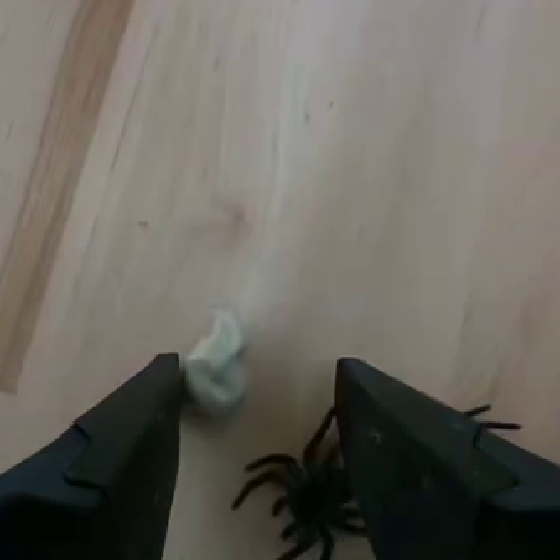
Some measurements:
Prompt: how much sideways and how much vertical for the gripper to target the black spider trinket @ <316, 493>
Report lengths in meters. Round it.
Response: right: 0.01 m; down: 0.02 m

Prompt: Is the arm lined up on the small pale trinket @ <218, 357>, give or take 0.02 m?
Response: yes

